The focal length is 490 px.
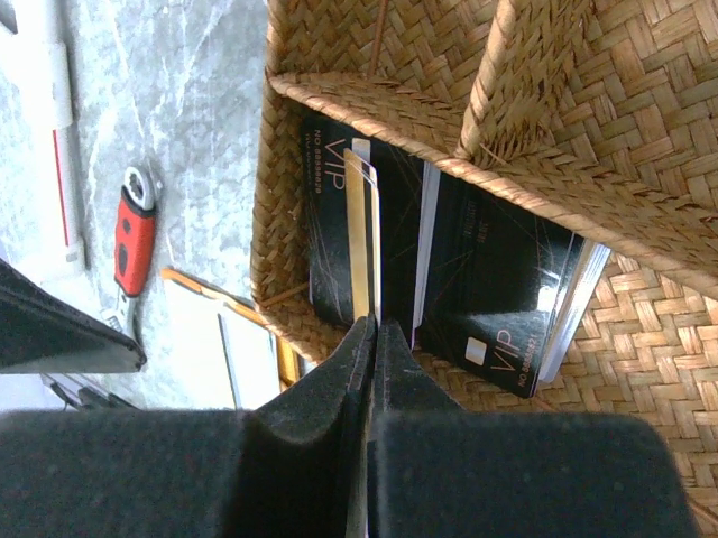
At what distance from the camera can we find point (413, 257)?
0.641ft

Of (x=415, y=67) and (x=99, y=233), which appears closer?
(x=415, y=67)

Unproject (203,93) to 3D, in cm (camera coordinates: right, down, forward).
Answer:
(-9.4, -10.7, 30.2)

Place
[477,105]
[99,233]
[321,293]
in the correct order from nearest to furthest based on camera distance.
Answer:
[477,105]
[321,293]
[99,233]

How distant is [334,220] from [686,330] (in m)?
0.13

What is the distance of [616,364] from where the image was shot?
17.6cm

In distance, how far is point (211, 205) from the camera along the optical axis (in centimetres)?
33.4

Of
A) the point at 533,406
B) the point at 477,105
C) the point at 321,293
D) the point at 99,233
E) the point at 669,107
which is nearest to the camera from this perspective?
the point at 477,105

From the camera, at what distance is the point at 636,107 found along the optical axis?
5.80 inches

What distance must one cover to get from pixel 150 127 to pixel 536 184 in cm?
30.3

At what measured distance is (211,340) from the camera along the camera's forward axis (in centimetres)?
39.4

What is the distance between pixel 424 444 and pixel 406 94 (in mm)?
183

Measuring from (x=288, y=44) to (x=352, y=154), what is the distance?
0.140ft

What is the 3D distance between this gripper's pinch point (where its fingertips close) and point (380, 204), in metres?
0.06

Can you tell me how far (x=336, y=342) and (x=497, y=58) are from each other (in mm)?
137

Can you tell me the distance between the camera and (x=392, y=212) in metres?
0.19

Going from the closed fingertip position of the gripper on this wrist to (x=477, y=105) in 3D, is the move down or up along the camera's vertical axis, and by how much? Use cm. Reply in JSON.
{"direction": "up", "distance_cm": 5.9}

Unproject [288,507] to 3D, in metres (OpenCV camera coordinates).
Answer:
(-0.007, 0.023, 0.047)

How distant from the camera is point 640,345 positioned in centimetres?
16.9

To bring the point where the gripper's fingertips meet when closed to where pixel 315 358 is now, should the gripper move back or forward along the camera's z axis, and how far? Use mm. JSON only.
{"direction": "forward", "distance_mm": 53}

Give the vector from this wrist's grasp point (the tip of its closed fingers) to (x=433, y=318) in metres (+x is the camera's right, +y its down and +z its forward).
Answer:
(0.026, 0.003, 0.058)

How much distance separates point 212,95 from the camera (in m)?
0.30

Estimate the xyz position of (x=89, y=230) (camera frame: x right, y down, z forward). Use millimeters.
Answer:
(-263, -38, 495)

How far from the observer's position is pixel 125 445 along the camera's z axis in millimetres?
33

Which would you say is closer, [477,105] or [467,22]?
[477,105]

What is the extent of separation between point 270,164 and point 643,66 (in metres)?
0.13

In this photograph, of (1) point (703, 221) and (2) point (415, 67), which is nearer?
(1) point (703, 221)
